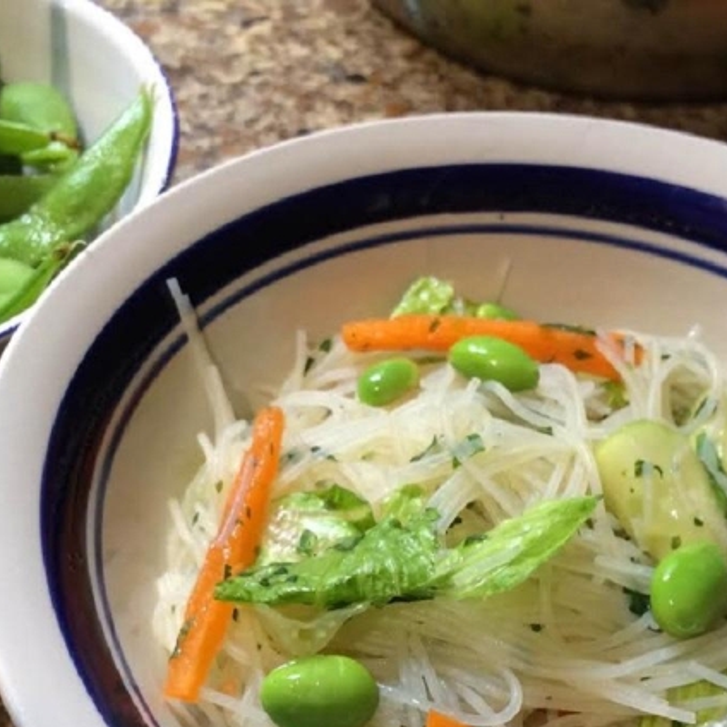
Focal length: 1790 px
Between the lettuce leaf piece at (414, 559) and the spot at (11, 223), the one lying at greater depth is the spot at (11, 223).
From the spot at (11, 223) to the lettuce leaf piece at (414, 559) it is 0.118 meters.
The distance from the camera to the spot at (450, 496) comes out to 0.266 meters.
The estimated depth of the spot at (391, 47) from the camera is 0.416 meters.
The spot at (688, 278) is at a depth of 0.296 meters.
